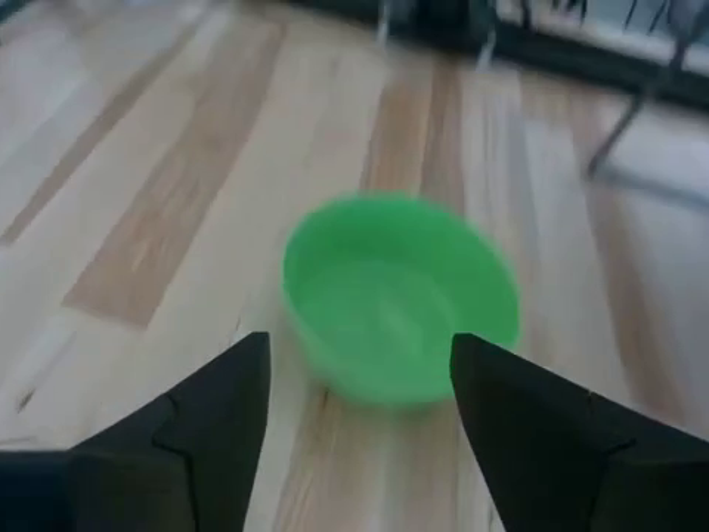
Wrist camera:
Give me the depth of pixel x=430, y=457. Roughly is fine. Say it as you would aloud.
Twenty-three centimetres.
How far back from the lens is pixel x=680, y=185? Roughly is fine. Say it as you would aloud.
Forty-three centimetres.
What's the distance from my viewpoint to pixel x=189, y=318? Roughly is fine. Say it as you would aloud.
Twenty-five centimetres.
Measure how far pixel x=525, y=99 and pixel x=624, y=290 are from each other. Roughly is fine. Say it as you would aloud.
Twenty-three centimetres.
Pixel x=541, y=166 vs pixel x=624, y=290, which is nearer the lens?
Pixel x=624, y=290.
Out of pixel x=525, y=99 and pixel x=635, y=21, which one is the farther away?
Pixel x=635, y=21.
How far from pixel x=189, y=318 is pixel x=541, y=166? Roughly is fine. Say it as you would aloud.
Thirty-one centimetres.
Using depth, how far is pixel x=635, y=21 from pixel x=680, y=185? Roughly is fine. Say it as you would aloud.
Thirty-four centimetres.
